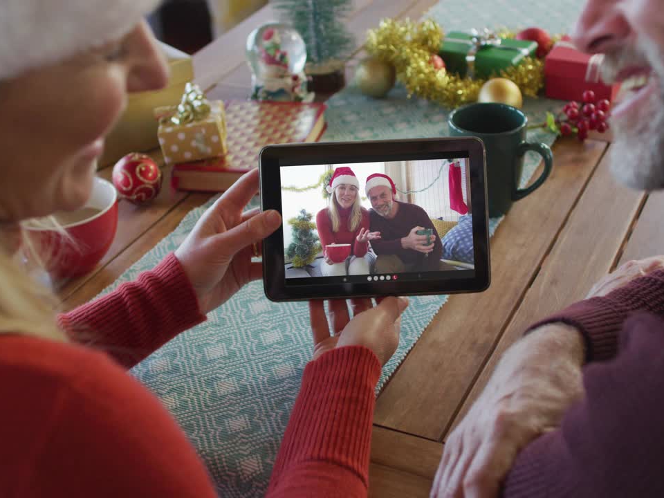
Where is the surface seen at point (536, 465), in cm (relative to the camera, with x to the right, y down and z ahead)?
(17, 19, 61)

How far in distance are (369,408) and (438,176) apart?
0.30m

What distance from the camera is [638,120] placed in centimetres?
68

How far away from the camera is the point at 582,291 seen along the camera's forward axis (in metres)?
0.98

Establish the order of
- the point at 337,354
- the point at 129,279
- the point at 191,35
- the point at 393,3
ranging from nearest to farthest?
the point at 337,354 → the point at 129,279 → the point at 393,3 → the point at 191,35

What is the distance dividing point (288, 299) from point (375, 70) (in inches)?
28.5

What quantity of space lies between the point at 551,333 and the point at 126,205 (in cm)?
78

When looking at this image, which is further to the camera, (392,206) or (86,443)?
(392,206)

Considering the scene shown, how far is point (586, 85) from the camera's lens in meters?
1.41

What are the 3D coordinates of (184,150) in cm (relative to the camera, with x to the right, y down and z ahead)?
(-26, -17, 127)

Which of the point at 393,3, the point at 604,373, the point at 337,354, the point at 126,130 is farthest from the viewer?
the point at 393,3

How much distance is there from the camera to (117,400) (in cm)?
48

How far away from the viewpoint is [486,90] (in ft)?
4.50

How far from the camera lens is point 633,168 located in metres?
0.69

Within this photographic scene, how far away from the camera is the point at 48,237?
41.6 inches

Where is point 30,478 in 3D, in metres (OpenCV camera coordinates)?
(-0.18, 0.14, 0.45)

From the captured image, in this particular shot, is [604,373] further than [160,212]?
No

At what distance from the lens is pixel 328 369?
810 millimetres

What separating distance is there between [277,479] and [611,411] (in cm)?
35

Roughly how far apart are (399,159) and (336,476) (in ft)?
1.30

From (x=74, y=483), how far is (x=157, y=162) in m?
0.96

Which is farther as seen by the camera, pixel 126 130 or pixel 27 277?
pixel 126 130

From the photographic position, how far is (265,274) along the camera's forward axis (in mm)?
912
